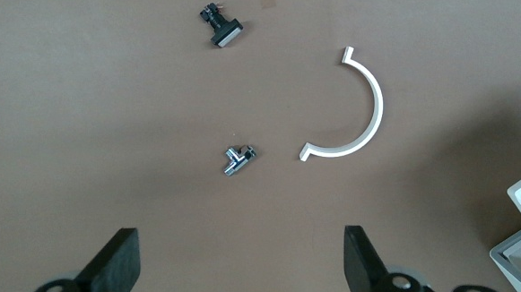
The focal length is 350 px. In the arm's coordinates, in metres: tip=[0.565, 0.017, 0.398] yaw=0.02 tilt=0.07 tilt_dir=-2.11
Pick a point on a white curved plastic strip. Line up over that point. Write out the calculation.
White curved plastic strip: at (327, 152)
Spot straight below the gripper: (268, 105)
Gap right in the image: about 0.093 m
Gap up in the image: about -0.077 m
Image right, in the arm's axes = (cos(yaw), sin(yaw)) = (cos(0.02), sin(0.02)) = (1.000, 0.020)
Image up, in the arm's axes = (-sin(yaw), cos(yaw)) = (-0.020, 1.000)
Move = gap right * image right + gap up * image up = 0.093 * (1.000, 0.020) + (-0.077) * (-0.020, 1.000) = (0.095, -0.075) m
Target = tip + move = (0.565, 0.017) + (0.095, -0.075) = (0.660, -0.058) m
Length of the move = sqrt(0.095^2 + (-0.075)^2) = 0.121 m
Lined up before the move (within 0.02 m)? 0.121 >= 0.02, so no
